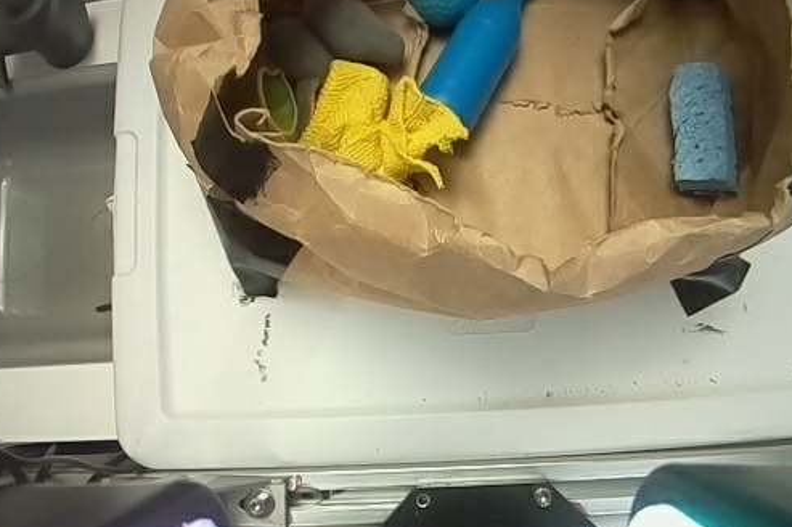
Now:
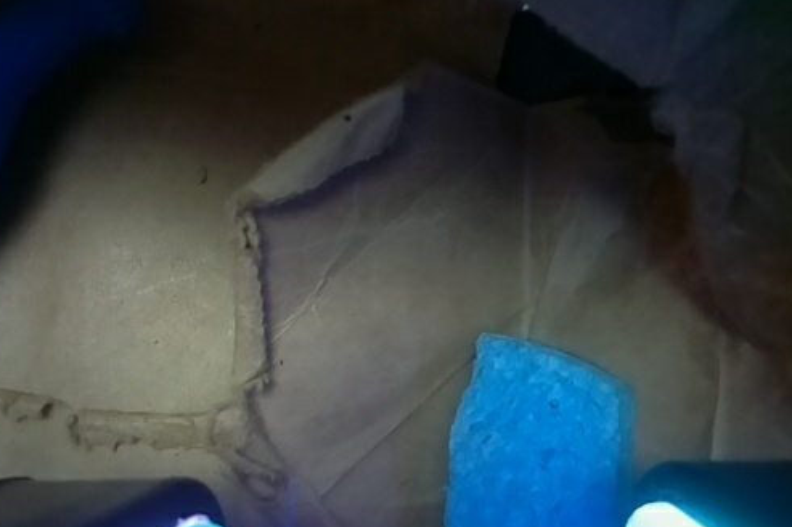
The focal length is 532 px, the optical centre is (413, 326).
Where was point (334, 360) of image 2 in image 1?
[631, 82]
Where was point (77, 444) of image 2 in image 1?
[557, 115]
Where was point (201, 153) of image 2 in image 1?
[577, 29]
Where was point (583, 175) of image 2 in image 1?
[702, 17]
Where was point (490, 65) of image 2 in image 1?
out of view
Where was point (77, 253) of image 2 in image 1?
[547, 61]
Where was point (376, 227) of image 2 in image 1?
[638, 41]
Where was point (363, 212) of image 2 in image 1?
[634, 37]
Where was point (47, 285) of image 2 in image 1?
[540, 71]
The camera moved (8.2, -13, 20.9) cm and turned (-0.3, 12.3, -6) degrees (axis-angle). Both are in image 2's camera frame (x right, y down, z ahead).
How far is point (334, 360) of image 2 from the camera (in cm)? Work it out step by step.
Same point in image 1: (631, 82)
Lens distortion: too large to triangulate
Depth by eye: about 8.9 cm
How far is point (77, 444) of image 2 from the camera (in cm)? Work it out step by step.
Same point in image 1: (557, 115)
Lens distortion: too large to triangulate
Depth by eye: about 8.4 cm
